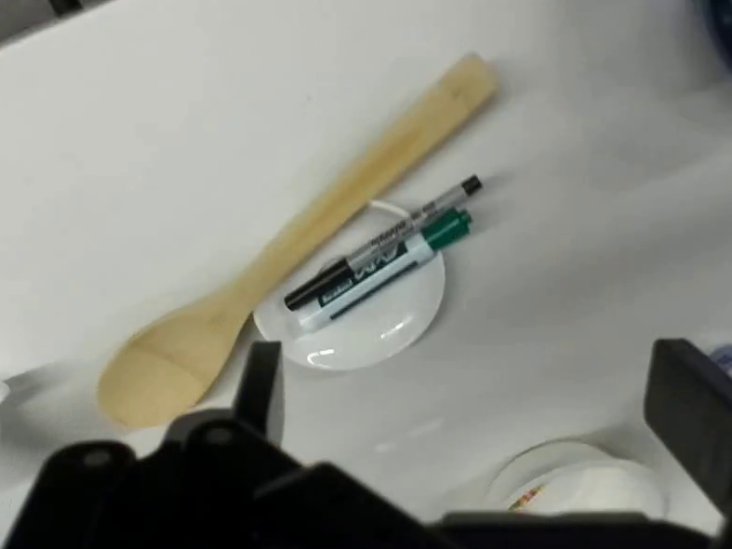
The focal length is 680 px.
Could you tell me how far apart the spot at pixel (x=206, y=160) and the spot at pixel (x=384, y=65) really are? 111 millimetres
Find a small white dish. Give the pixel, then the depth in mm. (x=382, y=333), 444 millimetres
